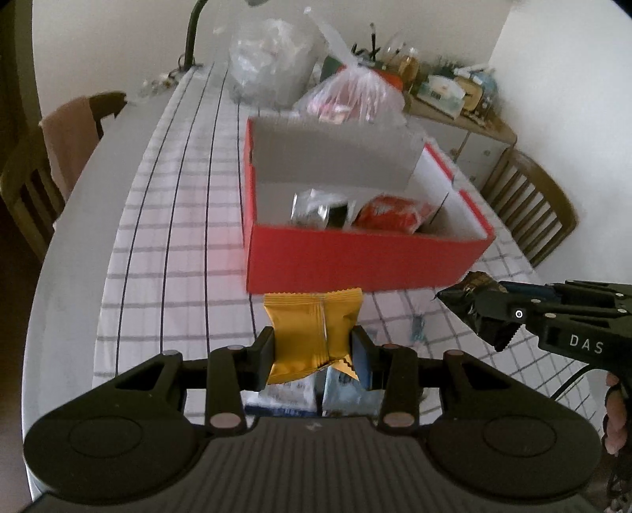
1. the depth at the spot at (x=515, y=216)?
(a) 39.5 in
(b) 10.0 in
(c) 15.9 in
(d) 25.0 in
(a) 39.5 in
2. The spot at (x=327, y=145) to the spot at (x=353, y=450), how far?
(a) 16.1 in
(b) 9.8 in
(a) 16.1 in
3. Estimate the camera's range to the spot at (x=169, y=75).
(a) 6.7 in
(b) 13.1 in
(c) 25.7 in
(c) 25.7 in
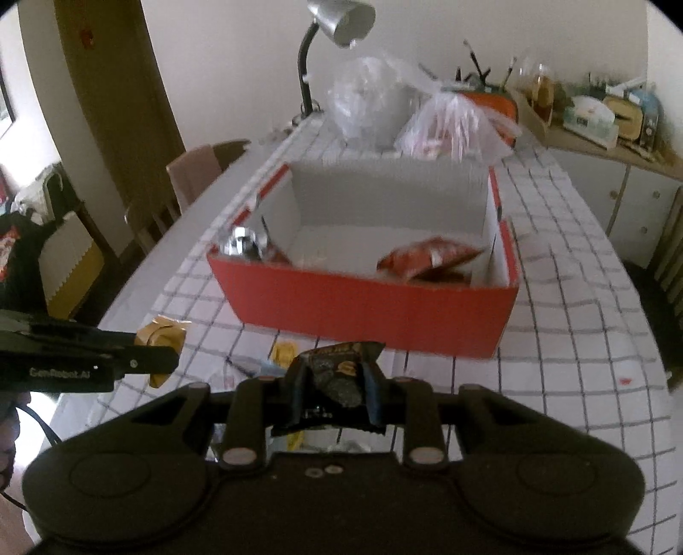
4. the depth at the spot at (x=523, y=339)?
(a) 6.5 in
(b) 11.4 in
(b) 11.4 in
5. The spot at (x=499, y=111) to the spot at (x=126, y=203), how far?
(a) 53.8 in
(b) 89.9 in
(b) 89.9 in
6. Estimate the camera's range to the spot at (x=326, y=262).
(a) 24.5 in
(b) 11.0 in
(c) 16.4 in
(d) 7.3 in
(c) 16.4 in
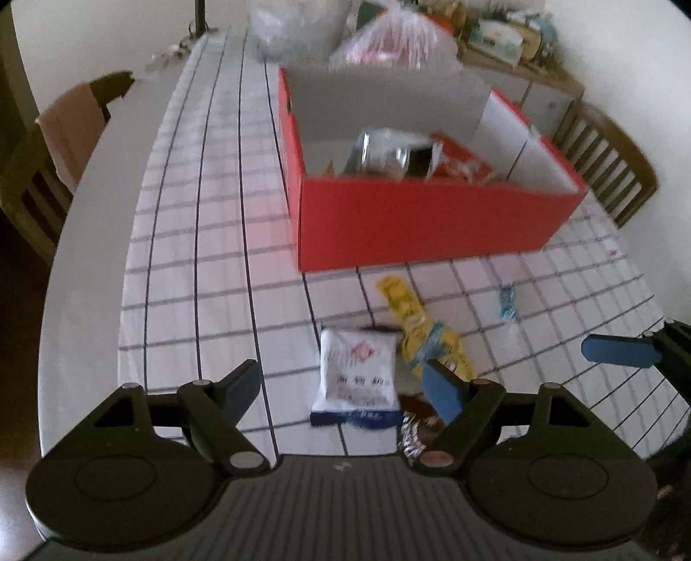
7. the depth at the spot at (x=580, y=148)?
(a) 33.5 in
(b) 52.1 in
(a) 33.5 in
8. The spot at (x=348, y=88) to the spot at (x=580, y=148), how far?
(a) 20.4 in
(b) 41.0 in
(b) 41.0 in
9. Estimate the camera's range to the spot at (x=299, y=284).
(a) 22.6 in
(b) 10.6 in
(c) 5.0 in
(d) 48.1 in
(b) 10.6 in
